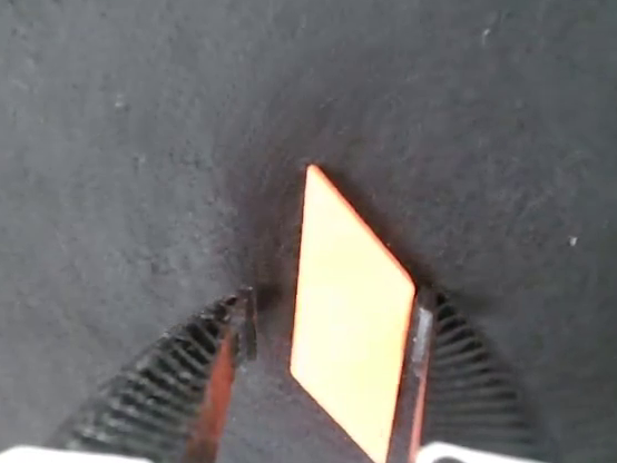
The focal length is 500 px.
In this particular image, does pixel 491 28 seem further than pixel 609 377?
No

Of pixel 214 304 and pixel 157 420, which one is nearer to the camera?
pixel 157 420

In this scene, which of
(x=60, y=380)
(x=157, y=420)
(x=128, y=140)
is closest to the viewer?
(x=157, y=420)

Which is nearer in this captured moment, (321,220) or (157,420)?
(157,420)

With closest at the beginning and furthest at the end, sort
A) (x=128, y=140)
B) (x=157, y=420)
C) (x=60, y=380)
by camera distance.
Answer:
1. (x=157, y=420)
2. (x=128, y=140)
3. (x=60, y=380)

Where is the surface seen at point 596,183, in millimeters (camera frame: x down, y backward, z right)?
(-10, -102, 58)

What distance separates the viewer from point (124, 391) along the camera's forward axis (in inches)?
3.51

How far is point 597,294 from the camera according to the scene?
110 millimetres

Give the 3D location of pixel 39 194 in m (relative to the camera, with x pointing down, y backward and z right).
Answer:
(-0.008, -0.112, -0.060)

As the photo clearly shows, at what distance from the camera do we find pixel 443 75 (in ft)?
0.32

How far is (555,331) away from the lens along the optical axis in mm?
114

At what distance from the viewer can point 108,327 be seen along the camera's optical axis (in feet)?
0.40

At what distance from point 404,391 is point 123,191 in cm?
8.1

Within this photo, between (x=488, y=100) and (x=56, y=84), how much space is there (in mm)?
87

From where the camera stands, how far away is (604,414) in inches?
4.73

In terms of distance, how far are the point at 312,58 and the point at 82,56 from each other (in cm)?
4.6

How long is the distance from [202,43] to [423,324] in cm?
7.3

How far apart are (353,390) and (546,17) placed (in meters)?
0.09

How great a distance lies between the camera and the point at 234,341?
10.7 cm

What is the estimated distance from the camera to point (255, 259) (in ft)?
0.37

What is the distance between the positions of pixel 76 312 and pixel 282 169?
0.204ft

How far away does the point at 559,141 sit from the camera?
0.328 feet

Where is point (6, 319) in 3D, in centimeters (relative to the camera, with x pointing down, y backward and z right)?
(2.2, -12.4, -7.5)
